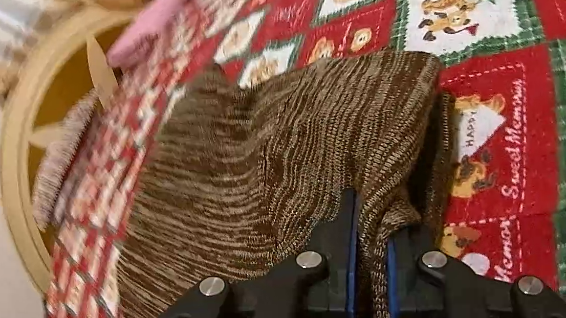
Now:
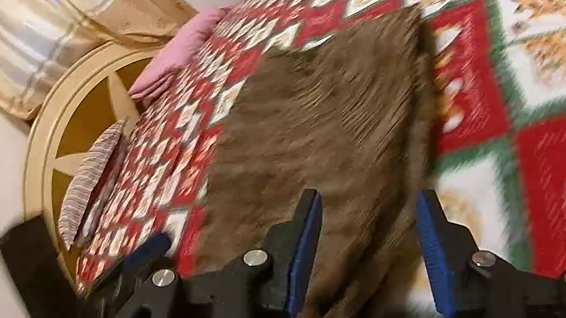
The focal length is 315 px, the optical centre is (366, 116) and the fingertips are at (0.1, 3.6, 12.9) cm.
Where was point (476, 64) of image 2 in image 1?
[528, 229]
